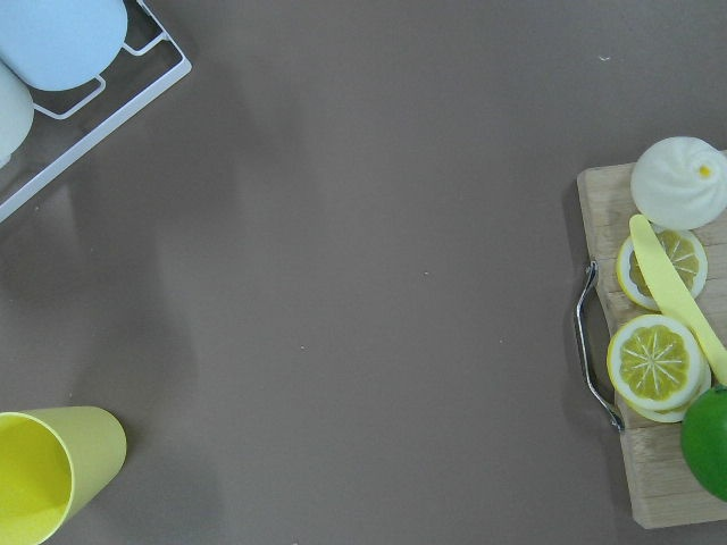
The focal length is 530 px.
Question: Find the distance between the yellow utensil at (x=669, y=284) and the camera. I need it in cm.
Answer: Roughly 33.6 cm from the viewpoint.

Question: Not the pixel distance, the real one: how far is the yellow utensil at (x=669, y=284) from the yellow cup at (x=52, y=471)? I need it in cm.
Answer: About 42.3 cm.

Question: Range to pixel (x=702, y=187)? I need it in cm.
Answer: Maybe 31.2 cm.

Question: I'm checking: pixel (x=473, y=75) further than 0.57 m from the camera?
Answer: No

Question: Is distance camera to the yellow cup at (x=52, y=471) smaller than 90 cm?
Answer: Yes

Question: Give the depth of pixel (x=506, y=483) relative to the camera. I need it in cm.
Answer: 35.5 cm.

